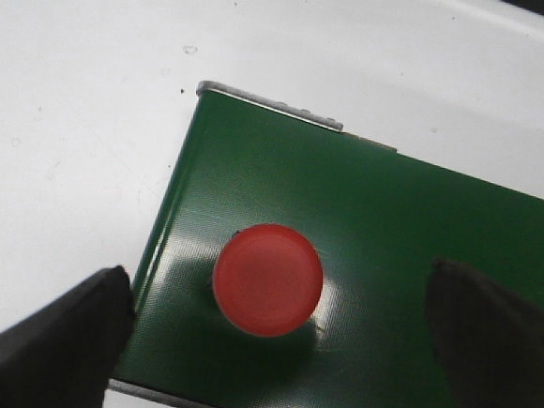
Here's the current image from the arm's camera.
Q: Is it the spot at (x=112, y=211) or the spot at (x=390, y=392) that's closer to the camera?
A: the spot at (x=390, y=392)
Q: What is the distance between the camera and the spot at (x=418, y=162)? Round it.
A: 25cm
Q: How far does the camera sit from the spot at (x=273, y=168)? Round it.
A: 24cm
